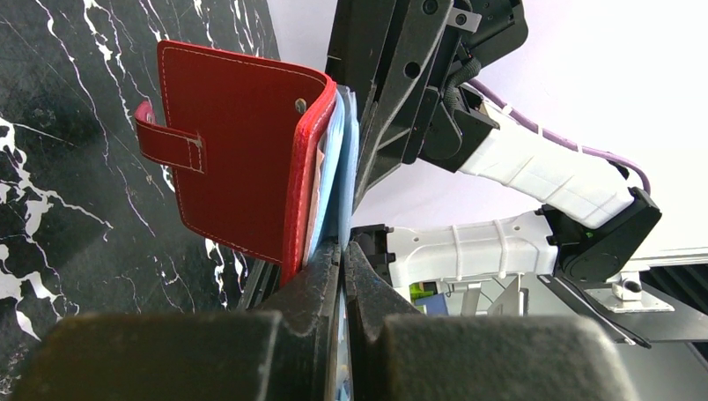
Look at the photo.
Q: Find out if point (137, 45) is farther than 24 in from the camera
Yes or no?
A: No
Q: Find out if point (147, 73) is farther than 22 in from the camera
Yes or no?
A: No
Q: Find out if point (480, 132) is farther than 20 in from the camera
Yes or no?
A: No
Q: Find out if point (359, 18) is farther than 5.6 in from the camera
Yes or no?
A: Yes
